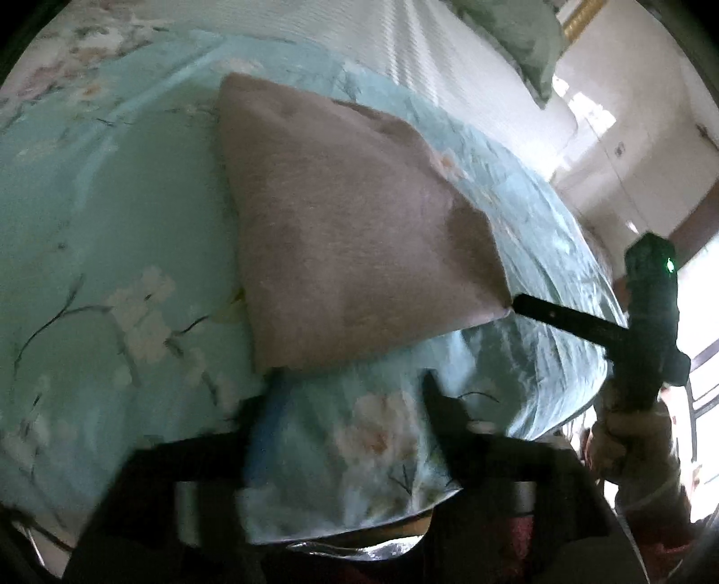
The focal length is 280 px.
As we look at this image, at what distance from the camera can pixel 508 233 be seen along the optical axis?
13.86 inches

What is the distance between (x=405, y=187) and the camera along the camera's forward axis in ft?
0.719

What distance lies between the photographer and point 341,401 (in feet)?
0.495

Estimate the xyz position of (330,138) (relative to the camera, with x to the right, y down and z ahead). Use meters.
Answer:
(-0.018, -0.138, 0.204)

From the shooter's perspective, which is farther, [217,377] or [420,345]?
[420,345]

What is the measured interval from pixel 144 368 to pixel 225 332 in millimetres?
50

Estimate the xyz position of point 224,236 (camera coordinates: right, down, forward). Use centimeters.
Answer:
(-8.5, -4.4, 16.7)

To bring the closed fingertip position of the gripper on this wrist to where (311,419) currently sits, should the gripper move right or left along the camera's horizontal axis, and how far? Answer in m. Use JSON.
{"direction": "left", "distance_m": 0.021}

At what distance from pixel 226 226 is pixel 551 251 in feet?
1.629

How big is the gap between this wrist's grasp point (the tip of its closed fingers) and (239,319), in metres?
0.068

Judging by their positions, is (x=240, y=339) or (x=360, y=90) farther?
(x=360, y=90)

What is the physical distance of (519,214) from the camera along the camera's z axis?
1.370ft

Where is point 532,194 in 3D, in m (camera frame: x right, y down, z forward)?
(0.428, -0.256, 0.520)

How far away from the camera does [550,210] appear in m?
0.529

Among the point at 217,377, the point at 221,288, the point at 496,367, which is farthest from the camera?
the point at 496,367

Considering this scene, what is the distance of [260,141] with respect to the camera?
0.173 m

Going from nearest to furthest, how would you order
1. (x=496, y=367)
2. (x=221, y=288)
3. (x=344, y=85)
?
1. (x=221, y=288)
2. (x=496, y=367)
3. (x=344, y=85)

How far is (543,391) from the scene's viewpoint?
0.219m

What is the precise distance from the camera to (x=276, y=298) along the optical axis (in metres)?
0.142

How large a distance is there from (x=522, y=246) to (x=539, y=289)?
0.266 ft

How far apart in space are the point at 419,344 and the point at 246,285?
12.5cm

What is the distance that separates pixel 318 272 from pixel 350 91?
41.2 centimetres

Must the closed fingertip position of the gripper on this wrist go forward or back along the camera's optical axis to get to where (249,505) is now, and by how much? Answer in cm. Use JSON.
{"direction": "back", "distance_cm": 2.8}

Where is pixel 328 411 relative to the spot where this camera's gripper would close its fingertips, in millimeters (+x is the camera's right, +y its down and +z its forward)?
(-13, 25, 14)

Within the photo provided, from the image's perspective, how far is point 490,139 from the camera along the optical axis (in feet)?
1.943

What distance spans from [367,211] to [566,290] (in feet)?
1.205

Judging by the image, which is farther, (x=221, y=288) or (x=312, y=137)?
(x=312, y=137)
